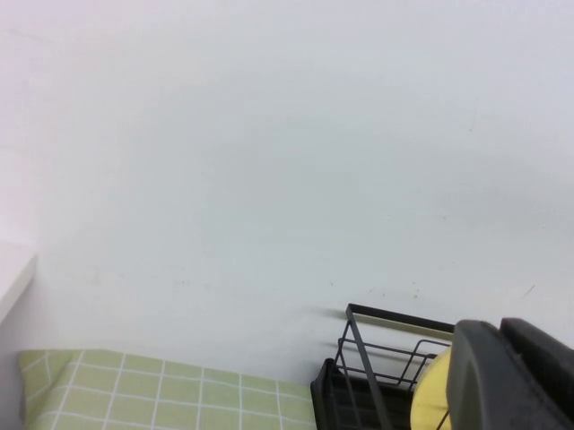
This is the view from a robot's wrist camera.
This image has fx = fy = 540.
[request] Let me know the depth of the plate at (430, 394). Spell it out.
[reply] Five hundred fifty-seven millimetres
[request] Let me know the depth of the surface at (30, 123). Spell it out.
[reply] Five hundred eighty-three millimetres
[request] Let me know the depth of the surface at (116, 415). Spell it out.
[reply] Six hundred twelve millimetres
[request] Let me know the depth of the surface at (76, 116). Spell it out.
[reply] Five hundred eighty-two millimetres
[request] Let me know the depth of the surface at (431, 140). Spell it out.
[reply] Six hundred seven millimetres
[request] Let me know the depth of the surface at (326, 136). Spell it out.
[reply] Six hundred one millimetres
